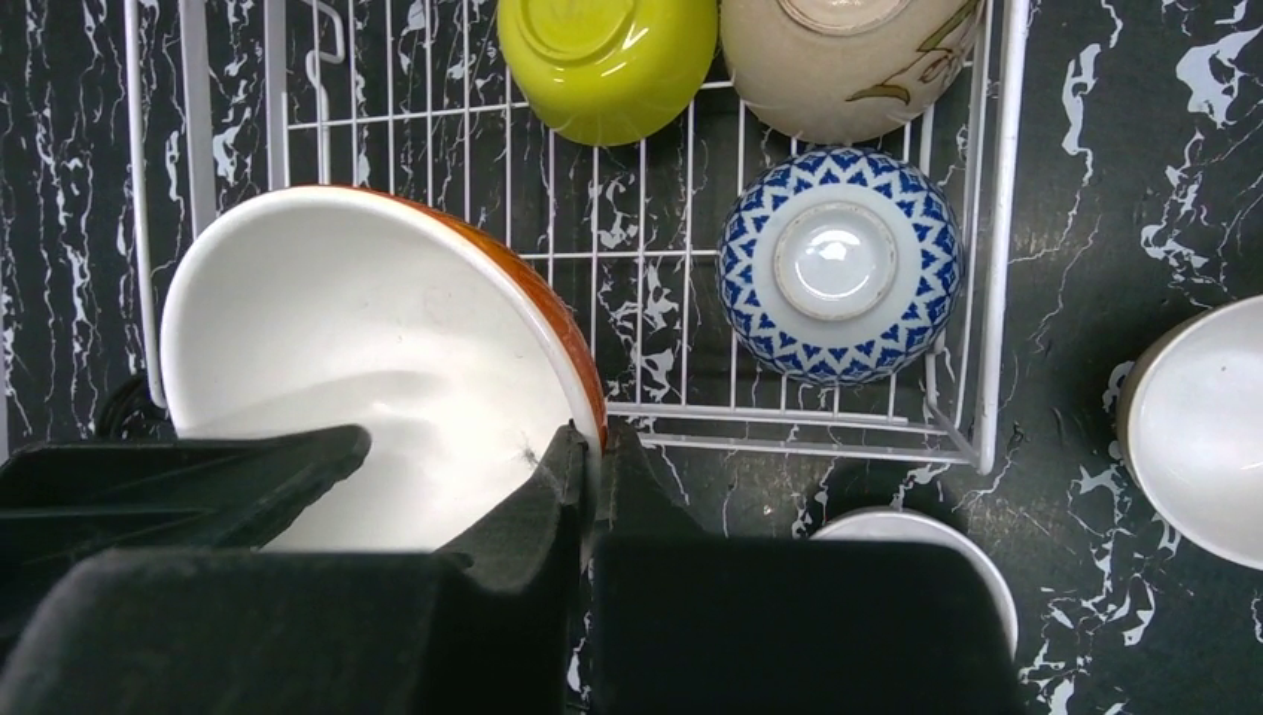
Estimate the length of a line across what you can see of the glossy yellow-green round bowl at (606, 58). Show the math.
Physical span ≈ 9.5 cm
Edge pixels: (513, 72), (706, 72)
Span in pixels = 706 − 513 = 193 px
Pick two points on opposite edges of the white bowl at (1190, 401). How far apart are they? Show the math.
Physical span ≈ 9.2 cm
Edge pixels: (1190, 321), (1190, 538)
Span in pixels = 538 − 321 = 217 px
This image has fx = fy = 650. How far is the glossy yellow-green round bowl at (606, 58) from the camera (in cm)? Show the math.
Distance from the camera = focal length × physical span / span in pixels = 650 × 9.5 / 193 = 32.0 cm
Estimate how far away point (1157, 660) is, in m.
0.33
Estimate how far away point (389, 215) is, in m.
0.13
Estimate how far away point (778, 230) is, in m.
0.28
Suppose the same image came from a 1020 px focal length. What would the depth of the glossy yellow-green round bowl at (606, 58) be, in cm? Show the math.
Distance from the camera = focal length × physical span / span in pixels = 1020 × 9.5 / 193 = 50.2 cm
